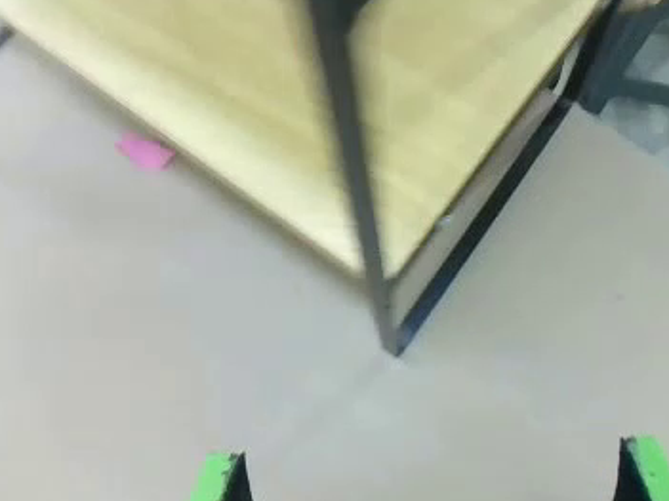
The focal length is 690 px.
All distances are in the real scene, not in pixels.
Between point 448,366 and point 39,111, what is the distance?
13.58 inches

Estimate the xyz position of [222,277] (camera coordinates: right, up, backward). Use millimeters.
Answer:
(-71, -16, -426)

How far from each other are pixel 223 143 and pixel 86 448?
24.3 centimetres

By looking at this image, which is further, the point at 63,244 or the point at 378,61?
the point at 63,244

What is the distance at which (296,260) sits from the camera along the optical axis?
424mm

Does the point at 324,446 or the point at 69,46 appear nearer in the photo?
the point at 69,46

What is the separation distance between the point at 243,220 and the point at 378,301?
0.614ft

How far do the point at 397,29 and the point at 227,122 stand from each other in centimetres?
8.0

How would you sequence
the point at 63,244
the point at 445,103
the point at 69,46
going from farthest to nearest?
the point at 63,244
the point at 69,46
the point at 445,103

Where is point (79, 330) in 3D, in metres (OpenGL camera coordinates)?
(-0.167, -0.051, -0.426)

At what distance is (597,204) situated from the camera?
41.3 centimetres

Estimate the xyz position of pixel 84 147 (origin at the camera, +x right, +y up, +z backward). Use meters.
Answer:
(-0.177, 0.072, -0.461)

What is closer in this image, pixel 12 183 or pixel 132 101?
pixel 132 101

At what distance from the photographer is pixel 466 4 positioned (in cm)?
27.7

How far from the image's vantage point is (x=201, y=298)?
42.4 centimetres

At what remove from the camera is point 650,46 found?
1.295 metres

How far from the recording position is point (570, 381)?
38.6 centimetres

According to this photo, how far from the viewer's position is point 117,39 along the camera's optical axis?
0.290 m

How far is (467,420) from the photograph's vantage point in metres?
0.387

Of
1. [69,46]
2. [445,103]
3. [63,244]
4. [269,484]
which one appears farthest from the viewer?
[63,244]

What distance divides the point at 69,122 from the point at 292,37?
0.256 m

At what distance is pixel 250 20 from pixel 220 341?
0.205 meters

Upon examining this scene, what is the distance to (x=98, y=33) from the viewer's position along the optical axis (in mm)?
292
